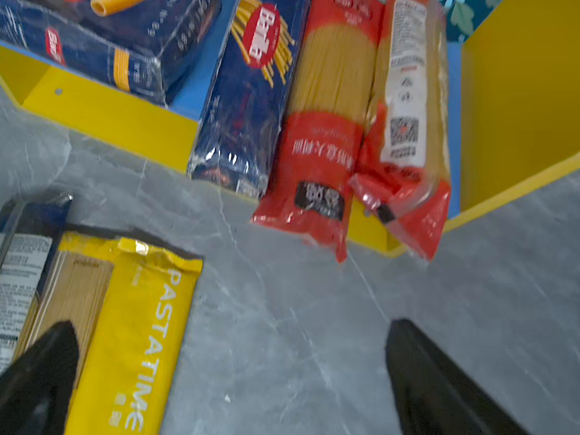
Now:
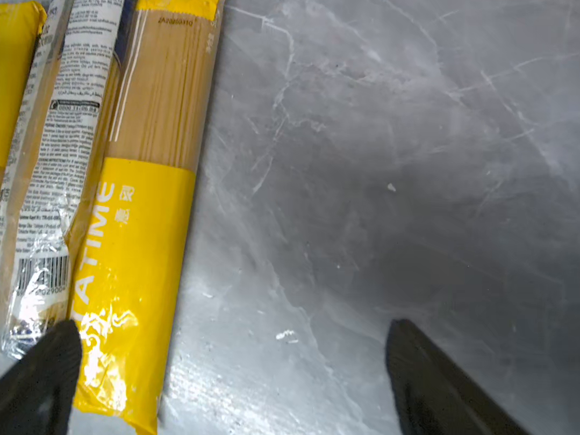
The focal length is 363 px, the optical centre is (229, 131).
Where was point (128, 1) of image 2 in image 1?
[53, 247]
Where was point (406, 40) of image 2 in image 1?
[245, 281]
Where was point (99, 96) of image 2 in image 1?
[18, 330]
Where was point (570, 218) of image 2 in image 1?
[335, 422]
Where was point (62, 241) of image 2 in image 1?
out of view
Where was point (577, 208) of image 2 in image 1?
[339, 414]
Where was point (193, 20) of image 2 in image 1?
[100, 263]
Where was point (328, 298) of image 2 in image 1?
out of view
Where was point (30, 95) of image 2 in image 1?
out of view
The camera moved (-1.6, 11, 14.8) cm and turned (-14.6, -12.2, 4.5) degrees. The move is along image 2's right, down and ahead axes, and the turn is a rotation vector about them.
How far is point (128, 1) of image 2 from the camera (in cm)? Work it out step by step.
In image 1: (53, 247)
Lens distortion: small, but non-square pixels can throw off triangulation
Depth by eye ≈ 26.5 cm
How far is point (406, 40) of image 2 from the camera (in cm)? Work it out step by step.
In image 1: (245, 281)
Lens distortion: small, but non-square pixels can throw off triangulation
Depth by eye ≈ 26.9 cm
